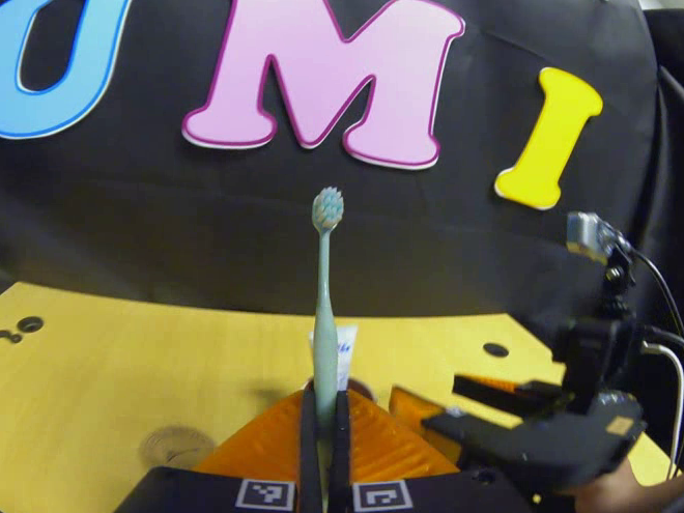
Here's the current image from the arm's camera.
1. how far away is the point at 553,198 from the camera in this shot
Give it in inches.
21.8 in.
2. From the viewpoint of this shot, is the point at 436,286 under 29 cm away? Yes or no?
No.
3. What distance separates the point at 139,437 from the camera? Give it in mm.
263 mm.
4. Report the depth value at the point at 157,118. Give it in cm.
34.7 cm.
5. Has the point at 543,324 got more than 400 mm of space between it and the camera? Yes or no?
Yes.
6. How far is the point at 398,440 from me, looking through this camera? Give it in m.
0.094 m.
